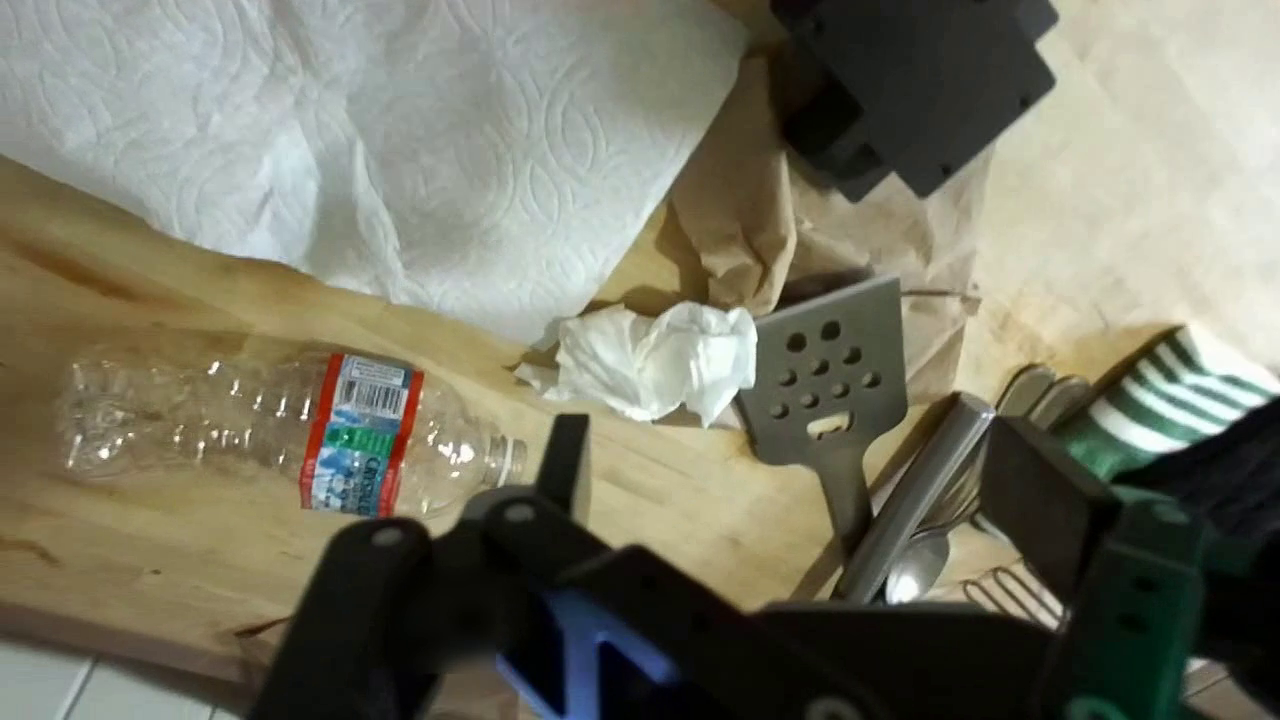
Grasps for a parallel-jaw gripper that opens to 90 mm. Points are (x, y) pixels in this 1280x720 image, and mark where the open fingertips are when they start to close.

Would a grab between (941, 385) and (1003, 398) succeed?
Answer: No

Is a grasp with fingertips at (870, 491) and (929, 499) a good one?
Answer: Yes

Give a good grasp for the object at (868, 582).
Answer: [[849, 523], [971, 519]]

